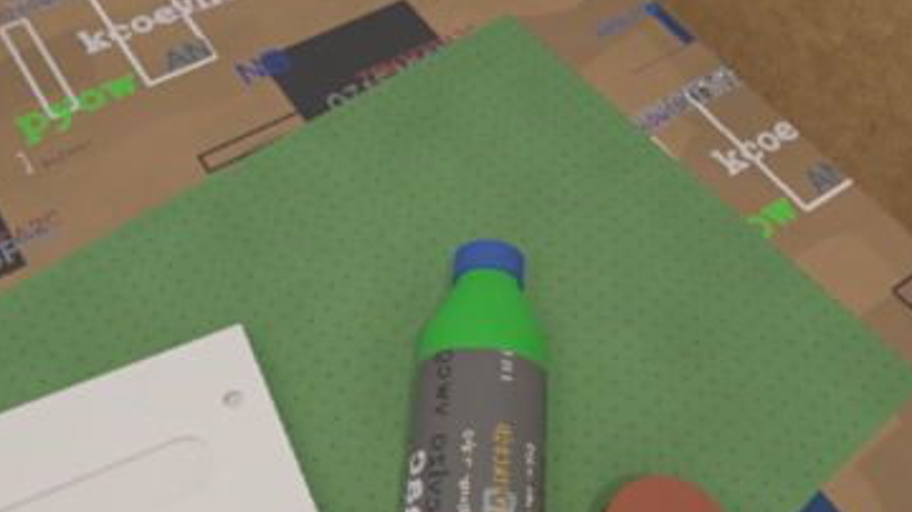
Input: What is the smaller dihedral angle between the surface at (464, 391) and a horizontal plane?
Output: 18 degrees
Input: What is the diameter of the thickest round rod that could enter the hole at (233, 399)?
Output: 0.8 cm
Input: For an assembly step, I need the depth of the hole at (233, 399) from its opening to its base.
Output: 0.5 cm
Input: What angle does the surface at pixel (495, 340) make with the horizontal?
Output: 5 degrees
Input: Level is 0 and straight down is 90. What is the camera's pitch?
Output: 58 degrees
